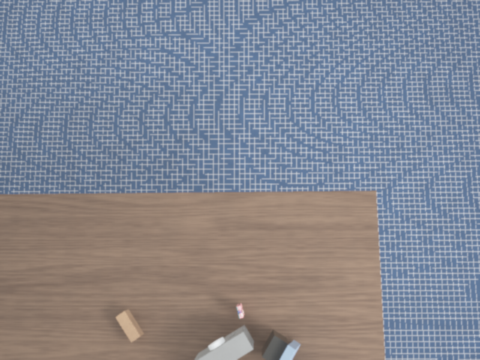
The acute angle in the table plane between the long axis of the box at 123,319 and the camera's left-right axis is 55 degrees.
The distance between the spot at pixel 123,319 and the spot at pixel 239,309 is 23cm.
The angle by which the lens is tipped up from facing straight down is 10 degrees.
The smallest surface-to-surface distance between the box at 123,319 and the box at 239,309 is 20cm.
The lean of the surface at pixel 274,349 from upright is 90 degrees.
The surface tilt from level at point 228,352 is 0 degrees.
